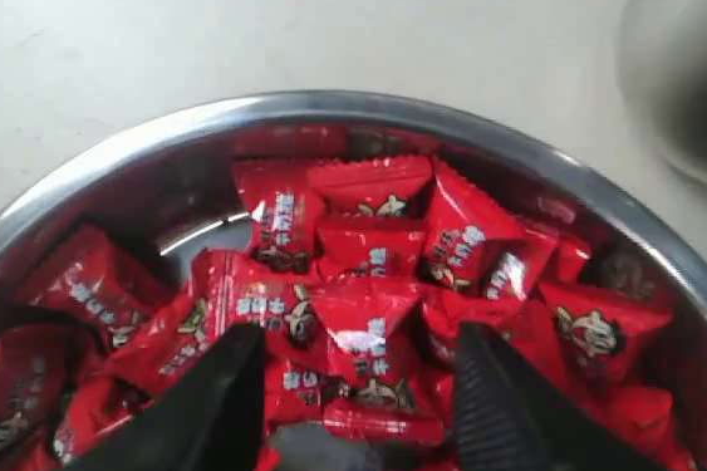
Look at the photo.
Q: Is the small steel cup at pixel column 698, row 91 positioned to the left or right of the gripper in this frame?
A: right
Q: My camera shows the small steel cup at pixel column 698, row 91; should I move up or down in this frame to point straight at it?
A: up
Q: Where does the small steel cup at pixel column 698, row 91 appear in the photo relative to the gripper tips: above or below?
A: above
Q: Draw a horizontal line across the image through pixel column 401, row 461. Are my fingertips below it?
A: no
